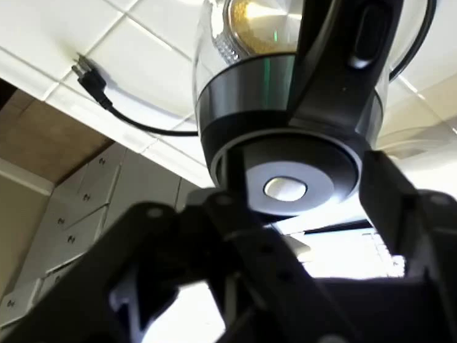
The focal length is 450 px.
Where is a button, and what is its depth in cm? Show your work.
Position in the image: (285, 189)
Endpoints: (264, 187), (305, 191)
Apparent size = sqrt((305 - 264)**2 + (191 - 187)**2) = 41 px
True size ~ 2.7 cm
Depth = focal length * true size / apparent size = 450 * 2.7 / 41 = 29.6 cm
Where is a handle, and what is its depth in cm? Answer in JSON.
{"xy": [354, 0], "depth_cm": 24.4}
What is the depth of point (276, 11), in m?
0.42
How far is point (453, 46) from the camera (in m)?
0.47
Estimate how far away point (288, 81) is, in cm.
27.3
